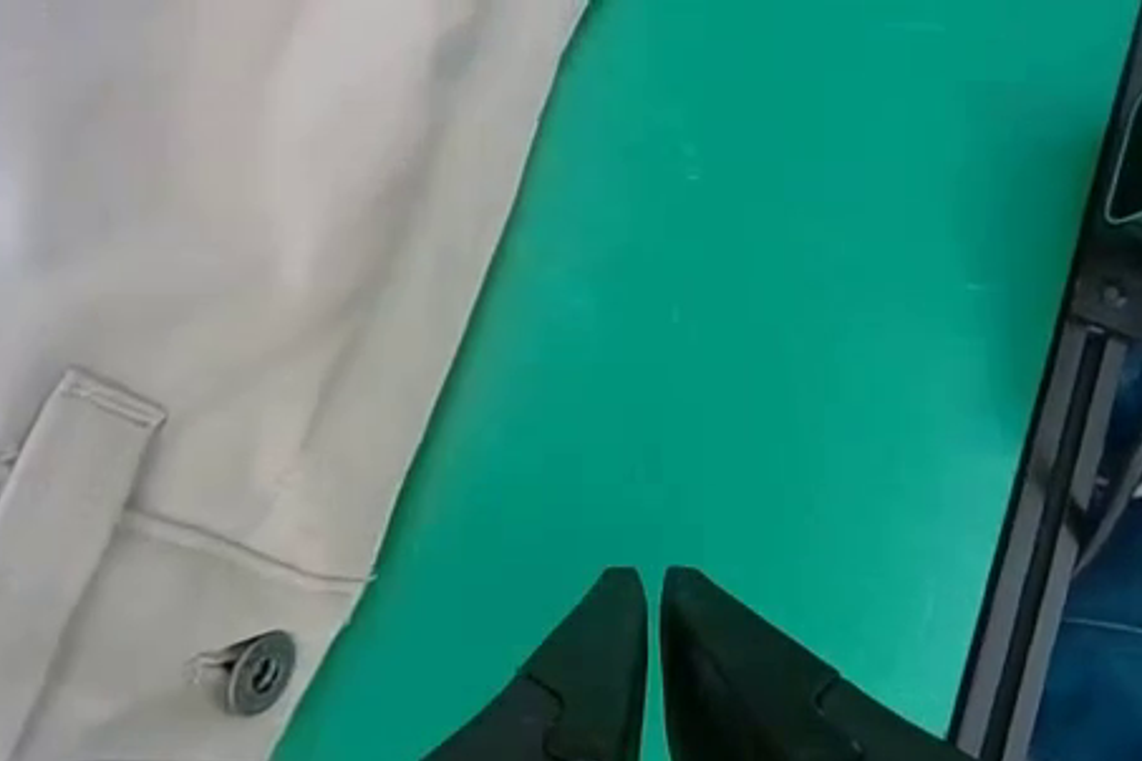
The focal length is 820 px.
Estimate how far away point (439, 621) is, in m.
0.20
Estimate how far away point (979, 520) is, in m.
0.21
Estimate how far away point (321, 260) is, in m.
0.20
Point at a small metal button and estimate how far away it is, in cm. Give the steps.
Position in the image: (265, 656)
Edge pixels: (256, 714), (265, 633)
Size in the image = sqrt((265 - 256)^2 + (714 - 633)^2) = 81 px
Physical size: about 1.9 cm
Distance from the camera = focal length * physical size / size in the image = 820 * 1.9 / 81 = 19.2 cm
